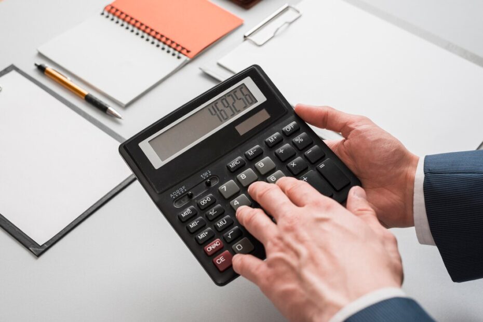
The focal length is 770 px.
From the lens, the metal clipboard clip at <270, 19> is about 98cm away.
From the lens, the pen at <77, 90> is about 91cm away.
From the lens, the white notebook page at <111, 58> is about 95cm away.
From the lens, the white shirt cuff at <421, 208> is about 79cm away.
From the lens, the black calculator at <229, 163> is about 77cm away.
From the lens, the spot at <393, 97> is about 89cm away.
